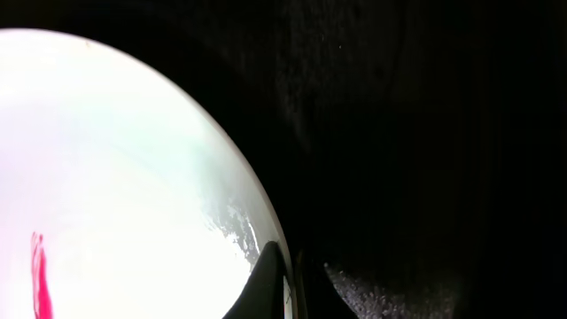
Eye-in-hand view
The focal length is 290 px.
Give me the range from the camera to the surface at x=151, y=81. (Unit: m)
about 0.096 m
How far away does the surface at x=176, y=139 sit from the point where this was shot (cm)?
about 10.0 cm
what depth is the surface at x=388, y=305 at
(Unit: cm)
about 9.7 cm
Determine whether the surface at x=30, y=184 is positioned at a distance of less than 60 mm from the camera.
no
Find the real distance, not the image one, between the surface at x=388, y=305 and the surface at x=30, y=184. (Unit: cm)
about 14.5 cm
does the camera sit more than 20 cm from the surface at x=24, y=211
no
